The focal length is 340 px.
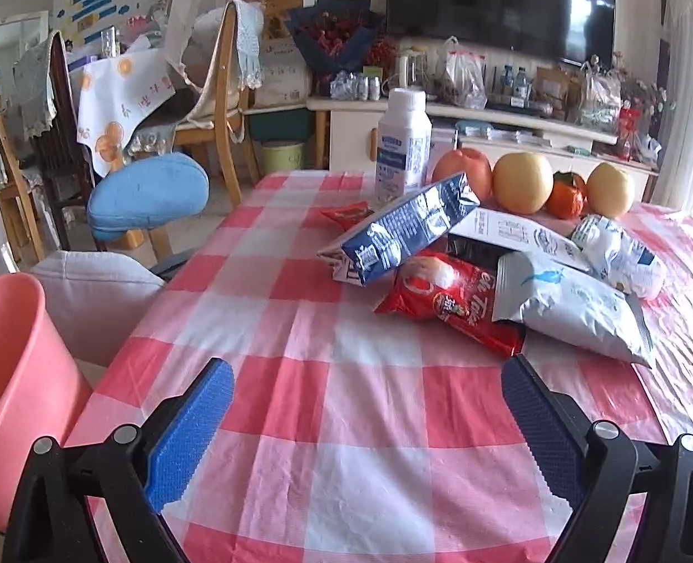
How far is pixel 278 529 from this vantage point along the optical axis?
0.124m

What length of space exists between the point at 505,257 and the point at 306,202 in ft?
0.808

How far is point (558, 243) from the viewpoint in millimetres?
273

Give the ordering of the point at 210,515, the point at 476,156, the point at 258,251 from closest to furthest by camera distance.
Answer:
the point at 210,515, the point at 258,251, the point at 476,156

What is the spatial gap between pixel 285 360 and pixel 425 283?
0.106 m

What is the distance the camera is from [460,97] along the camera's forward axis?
3.943 feet

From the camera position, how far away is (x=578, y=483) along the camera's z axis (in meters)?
0.054

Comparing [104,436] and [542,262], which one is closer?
[104,436]

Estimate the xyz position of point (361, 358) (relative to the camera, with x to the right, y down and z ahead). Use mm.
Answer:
(9, 48, 211)

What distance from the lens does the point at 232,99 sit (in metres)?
1.266

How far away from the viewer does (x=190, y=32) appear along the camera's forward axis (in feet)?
2.778

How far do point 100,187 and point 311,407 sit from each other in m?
0.604

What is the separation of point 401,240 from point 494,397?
0.127m

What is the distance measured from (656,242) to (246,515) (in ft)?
1.781

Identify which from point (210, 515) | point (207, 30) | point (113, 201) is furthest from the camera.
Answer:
point (207, 30)

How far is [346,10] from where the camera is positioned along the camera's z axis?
120.1 cm

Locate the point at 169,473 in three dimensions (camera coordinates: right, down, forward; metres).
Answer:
(-0.043, 0.046, 0.065)

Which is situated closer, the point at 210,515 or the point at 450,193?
the point at 210,515

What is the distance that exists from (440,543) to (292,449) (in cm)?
8.6

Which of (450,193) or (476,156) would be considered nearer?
(450,193)

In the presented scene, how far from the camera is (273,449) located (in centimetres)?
15.9

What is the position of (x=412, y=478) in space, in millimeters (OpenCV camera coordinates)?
(30, 96, 144)

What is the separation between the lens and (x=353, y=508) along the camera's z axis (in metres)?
0.133
